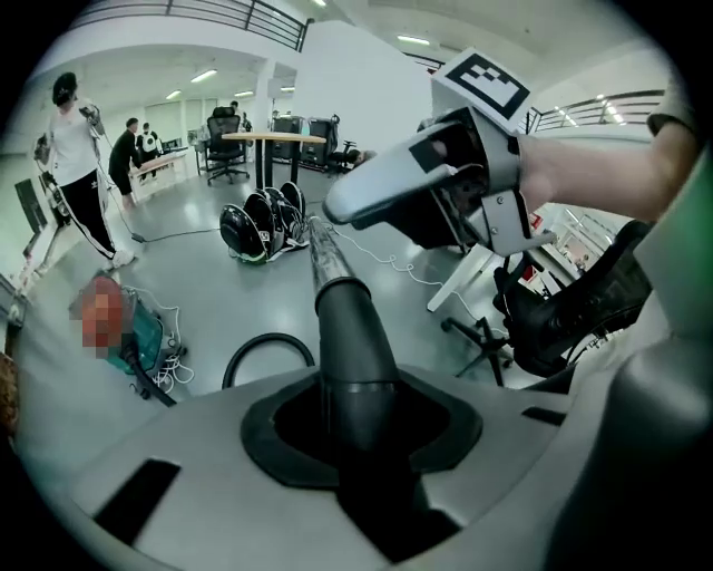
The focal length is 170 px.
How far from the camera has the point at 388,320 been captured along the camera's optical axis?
103.3cm

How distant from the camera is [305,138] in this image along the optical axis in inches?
42.63

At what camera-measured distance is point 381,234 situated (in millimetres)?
1787

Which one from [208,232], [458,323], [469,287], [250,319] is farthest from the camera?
[469,287]

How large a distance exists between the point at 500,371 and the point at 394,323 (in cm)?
74.9

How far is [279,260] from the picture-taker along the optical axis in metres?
1.162

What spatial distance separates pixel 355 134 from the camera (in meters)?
2.949

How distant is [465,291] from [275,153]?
4.592m

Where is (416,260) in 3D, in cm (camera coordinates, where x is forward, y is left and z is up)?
(159.6, -58.7, 22.3)

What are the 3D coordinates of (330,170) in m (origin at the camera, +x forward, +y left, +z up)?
(3.203, 0.560, 2.429)

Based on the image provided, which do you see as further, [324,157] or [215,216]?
[324,157]

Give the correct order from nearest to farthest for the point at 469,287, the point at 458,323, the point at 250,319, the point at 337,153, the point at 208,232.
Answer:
the point at 250,319 < the point at 458,323 < the point at 208,232 < the point at 469,287 < the point at 337,153

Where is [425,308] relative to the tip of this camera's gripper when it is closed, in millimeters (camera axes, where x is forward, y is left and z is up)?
(1067, -494, -132)

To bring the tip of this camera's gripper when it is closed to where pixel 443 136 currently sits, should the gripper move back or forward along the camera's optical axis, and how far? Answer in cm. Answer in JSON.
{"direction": "back", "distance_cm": 2.1}

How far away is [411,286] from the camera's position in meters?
1.314

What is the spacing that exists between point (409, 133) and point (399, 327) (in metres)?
3.812

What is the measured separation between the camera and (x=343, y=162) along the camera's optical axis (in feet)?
9.667

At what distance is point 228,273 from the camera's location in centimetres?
96.9

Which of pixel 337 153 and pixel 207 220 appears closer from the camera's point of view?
pixel 207 220

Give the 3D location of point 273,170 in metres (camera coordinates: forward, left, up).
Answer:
(2.823, 1.670, 2.281)

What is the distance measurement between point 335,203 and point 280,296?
0.965 metres

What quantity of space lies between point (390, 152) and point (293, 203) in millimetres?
1361

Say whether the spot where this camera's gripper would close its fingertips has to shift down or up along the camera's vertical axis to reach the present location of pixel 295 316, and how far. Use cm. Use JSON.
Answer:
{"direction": "down", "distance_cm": 13.2}

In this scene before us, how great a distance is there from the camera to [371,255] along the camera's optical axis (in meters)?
1.466

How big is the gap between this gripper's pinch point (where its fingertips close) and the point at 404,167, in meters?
0.134

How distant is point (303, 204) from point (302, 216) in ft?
0.332

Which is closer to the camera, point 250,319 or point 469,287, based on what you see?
point 250,319
